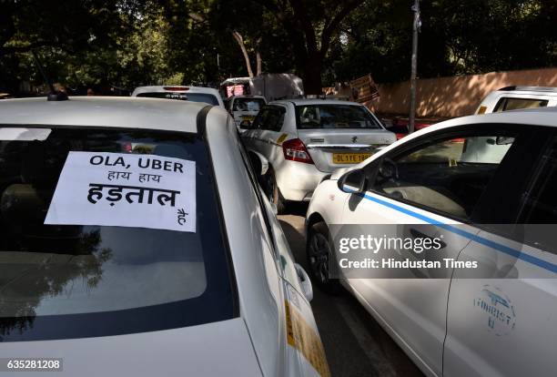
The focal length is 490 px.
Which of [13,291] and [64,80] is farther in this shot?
[64,80]

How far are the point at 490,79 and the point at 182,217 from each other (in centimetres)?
2089

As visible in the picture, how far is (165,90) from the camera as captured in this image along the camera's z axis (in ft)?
23.2

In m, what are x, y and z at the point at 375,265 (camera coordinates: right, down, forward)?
(0.59, 0.47, 3.01)

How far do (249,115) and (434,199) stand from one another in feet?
38.9

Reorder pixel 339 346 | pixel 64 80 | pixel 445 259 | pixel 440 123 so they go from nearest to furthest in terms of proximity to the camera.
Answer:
1. pixel 445 259
2. pixel 440 123
3. pixel 339 346
4. pixel 64 80

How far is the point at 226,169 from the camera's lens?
174cm

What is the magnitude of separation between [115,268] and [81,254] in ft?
0.46

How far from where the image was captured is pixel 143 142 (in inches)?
73.3

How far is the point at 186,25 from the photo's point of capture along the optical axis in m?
21.0

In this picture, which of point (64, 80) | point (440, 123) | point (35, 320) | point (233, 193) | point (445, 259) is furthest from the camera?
point (64, 80)

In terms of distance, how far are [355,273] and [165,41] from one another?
3422 cm

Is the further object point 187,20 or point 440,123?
point 187,20

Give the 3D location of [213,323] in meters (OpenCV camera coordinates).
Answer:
(-0.17, 0.35, 1.27)

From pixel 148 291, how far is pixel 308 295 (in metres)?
0.85

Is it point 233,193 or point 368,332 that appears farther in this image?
point 368,332

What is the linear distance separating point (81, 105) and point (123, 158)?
655 mm

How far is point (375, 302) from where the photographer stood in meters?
2.97

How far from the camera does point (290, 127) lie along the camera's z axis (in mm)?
6320

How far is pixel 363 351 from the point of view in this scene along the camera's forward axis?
10.6 feet

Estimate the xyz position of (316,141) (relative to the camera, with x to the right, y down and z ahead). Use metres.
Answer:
(0.46, -0.57, 5.94)

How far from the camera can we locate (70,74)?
1705 inches

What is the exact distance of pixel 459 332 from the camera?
2.15 metres
